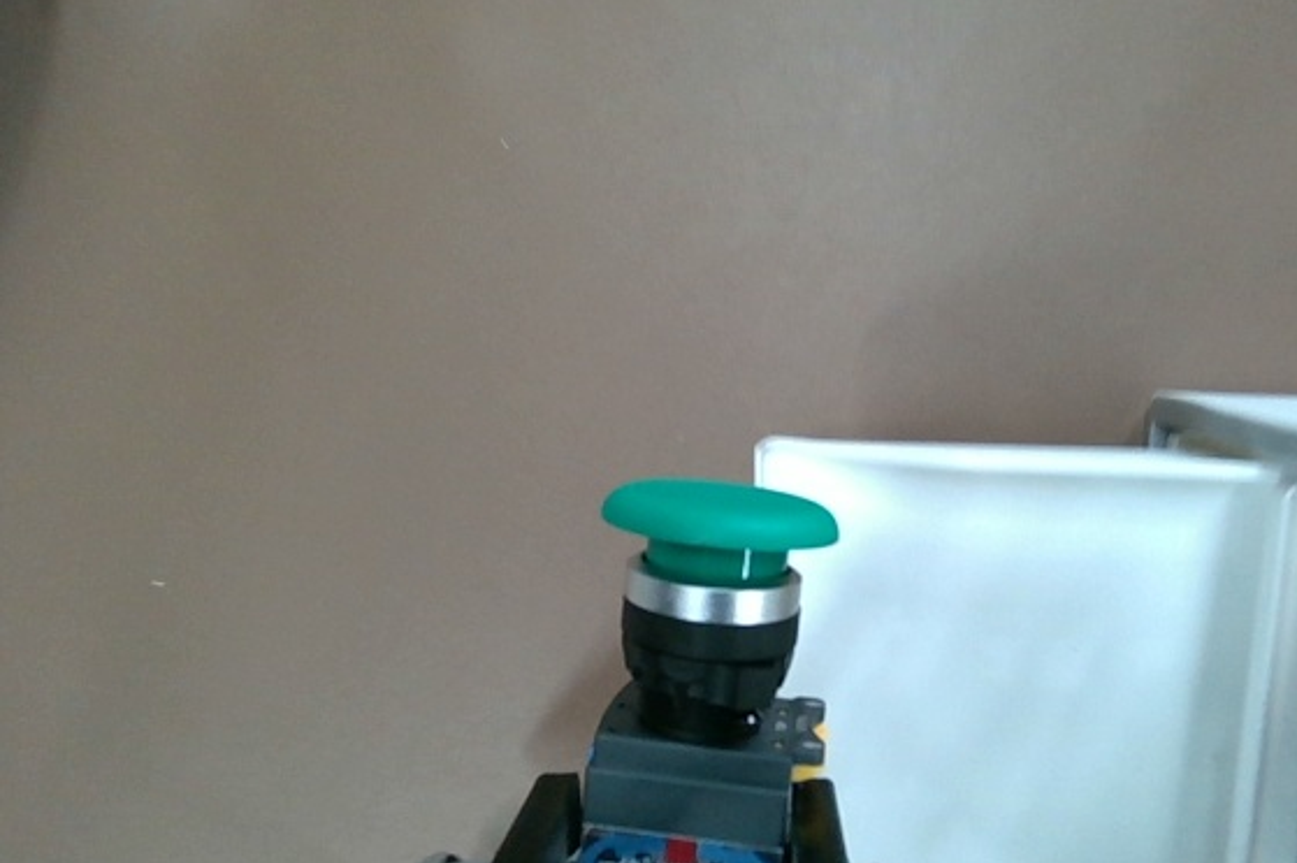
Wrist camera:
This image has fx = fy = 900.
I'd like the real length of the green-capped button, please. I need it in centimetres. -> The estimate for the length of the green-capped button is 3.2 cm.
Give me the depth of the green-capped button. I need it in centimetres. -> As far as I can tell, the green-capped button is 14.2 cm from the camera.
